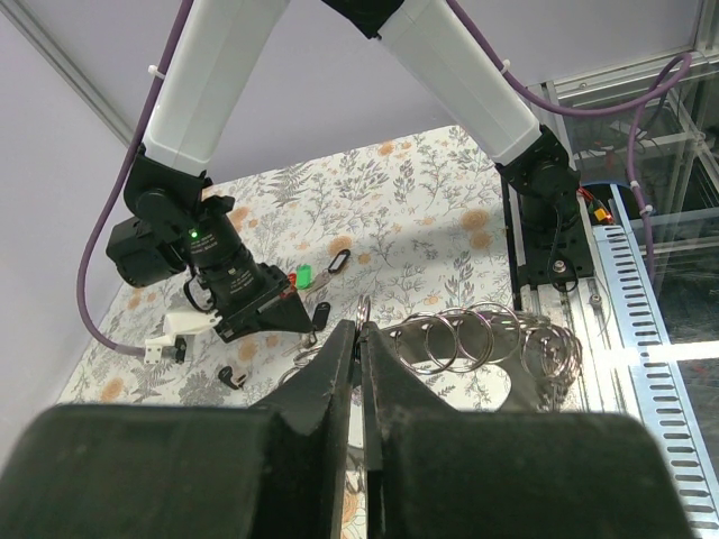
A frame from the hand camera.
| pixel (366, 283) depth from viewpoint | 60.0 cm |
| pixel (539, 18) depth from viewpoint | 65.4 cm |
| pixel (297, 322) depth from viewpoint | 54.7 cm |
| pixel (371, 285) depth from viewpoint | 59.4 cm |
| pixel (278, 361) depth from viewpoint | 57.5 cm |
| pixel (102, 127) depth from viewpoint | 86.5 cm |
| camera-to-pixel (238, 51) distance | 32.3 cm |
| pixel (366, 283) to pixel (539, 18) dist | 48.2 cm |
